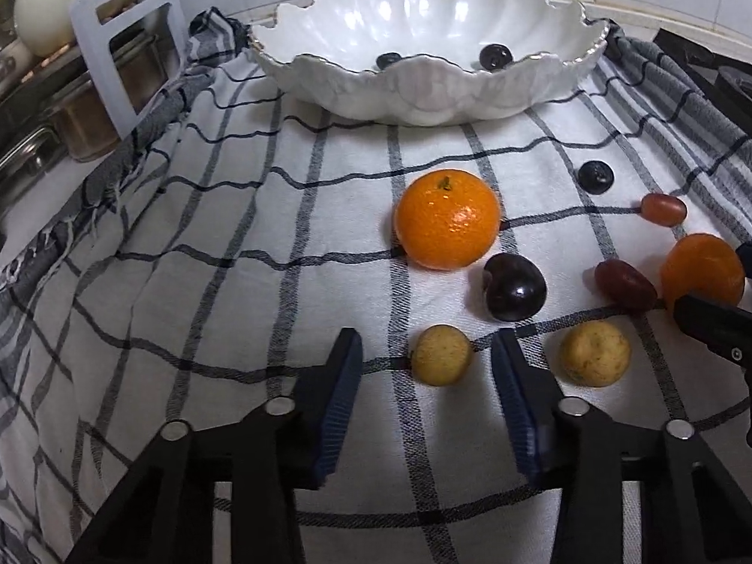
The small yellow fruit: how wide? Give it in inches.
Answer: 0.9 in.
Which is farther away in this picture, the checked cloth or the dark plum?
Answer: The checked cloth.
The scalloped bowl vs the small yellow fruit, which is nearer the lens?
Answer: The small yellow fruit.
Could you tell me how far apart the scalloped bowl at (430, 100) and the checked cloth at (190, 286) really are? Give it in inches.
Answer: 6.5 in.
